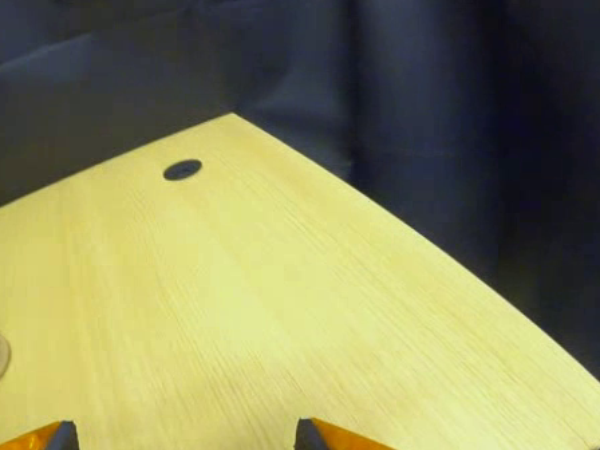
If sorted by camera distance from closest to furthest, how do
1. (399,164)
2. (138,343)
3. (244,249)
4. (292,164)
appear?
(138,343), (244,249), (292,164), (399,164)

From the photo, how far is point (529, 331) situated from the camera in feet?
0.89

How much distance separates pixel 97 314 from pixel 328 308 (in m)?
0.19

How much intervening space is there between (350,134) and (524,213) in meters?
0.30

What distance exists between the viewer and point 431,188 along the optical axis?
2.033 feet

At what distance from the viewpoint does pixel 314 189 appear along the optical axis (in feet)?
1.45

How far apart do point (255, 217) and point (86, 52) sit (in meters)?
0.34

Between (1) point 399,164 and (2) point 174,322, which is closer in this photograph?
(2) point 174,322

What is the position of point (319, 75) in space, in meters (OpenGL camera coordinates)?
(0.040, 0.253, -0.619)

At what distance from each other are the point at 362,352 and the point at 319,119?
1.540 ft

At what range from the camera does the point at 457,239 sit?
65.5 cm

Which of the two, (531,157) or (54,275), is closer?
(54,275)

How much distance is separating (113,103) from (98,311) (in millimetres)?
360

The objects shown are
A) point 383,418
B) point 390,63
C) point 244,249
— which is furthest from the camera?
point 390,63

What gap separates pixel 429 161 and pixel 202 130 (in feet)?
1.10

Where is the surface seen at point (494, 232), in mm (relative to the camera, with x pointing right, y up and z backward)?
(307, -9, -623)

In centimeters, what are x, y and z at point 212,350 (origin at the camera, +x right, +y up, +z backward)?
(-5.9, -10.1, -28.9)

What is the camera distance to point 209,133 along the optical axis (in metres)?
0.61

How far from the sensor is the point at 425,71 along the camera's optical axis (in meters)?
0.53

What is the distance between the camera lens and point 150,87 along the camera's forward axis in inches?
21.81

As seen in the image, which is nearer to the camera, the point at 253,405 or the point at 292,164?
the point at 253,405

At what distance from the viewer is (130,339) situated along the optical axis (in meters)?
0.30

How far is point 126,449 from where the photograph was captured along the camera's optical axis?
0.22m
